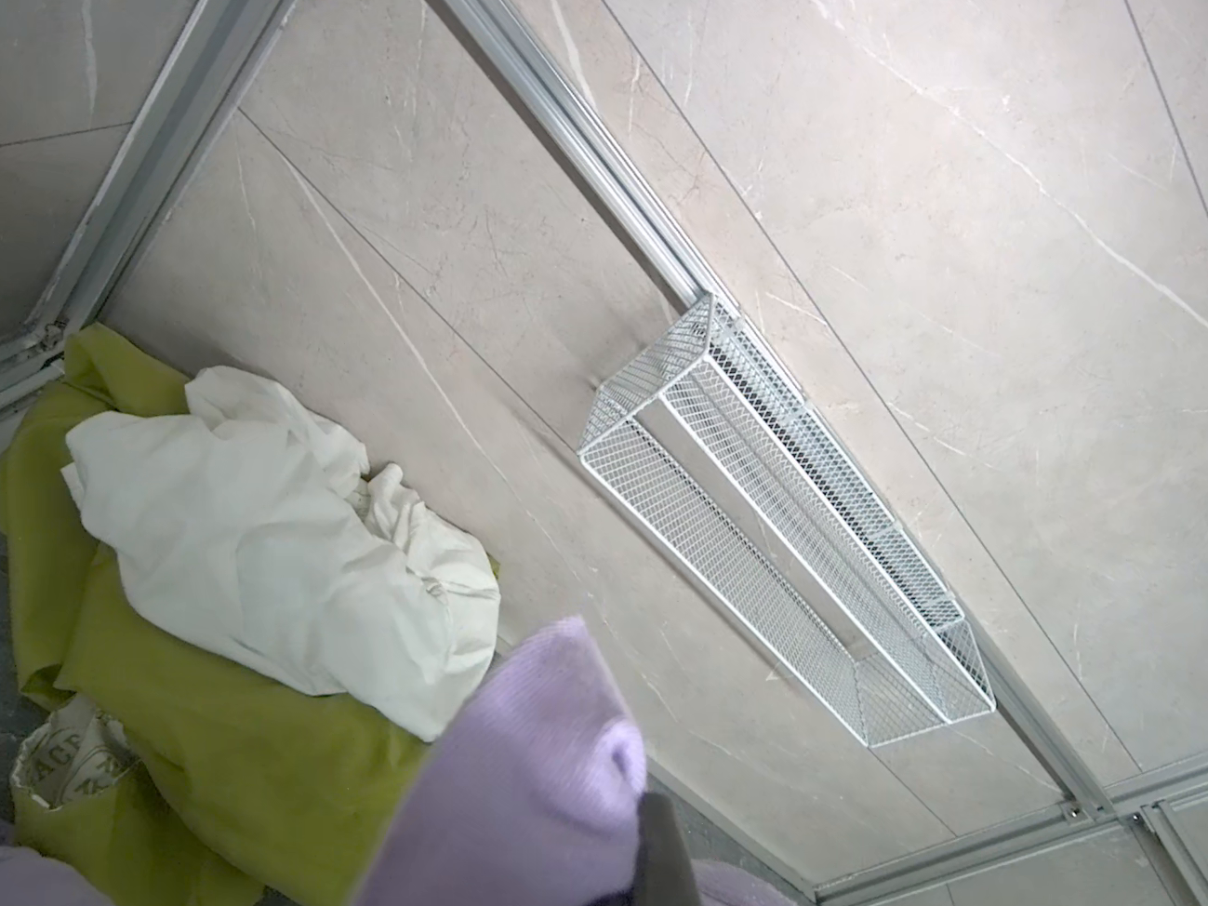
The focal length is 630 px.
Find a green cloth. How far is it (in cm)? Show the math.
Pixel: (281, 772)
Endpoints: (2, 456), (292, 898)
Size in the image = sqrt((292 - 2)^2 + (898 - 456)^2) = 529 px
Actual size ≈ 32.1 cm
Depth = focal length * actual size / size in the image = 630 * 32.1 / 529 = 38.2 cm
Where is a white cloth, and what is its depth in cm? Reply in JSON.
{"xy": [293, 566], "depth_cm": 44.8}
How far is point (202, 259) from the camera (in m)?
0.53
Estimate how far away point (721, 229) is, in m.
0.49
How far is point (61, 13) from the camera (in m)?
0.33
